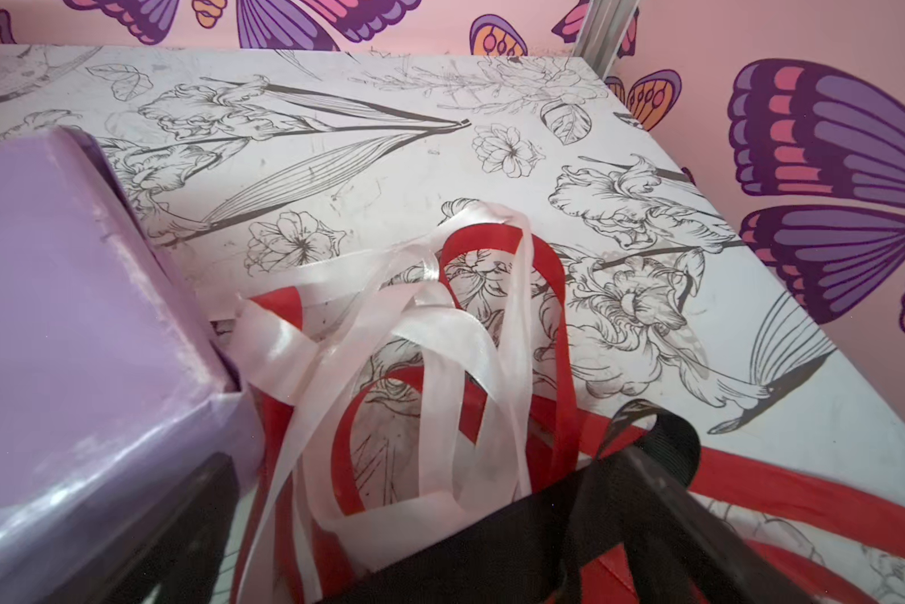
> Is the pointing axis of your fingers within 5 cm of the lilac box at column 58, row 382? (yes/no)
No.
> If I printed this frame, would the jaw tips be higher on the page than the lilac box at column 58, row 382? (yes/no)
No.
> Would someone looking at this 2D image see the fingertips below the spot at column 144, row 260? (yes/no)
Yes.
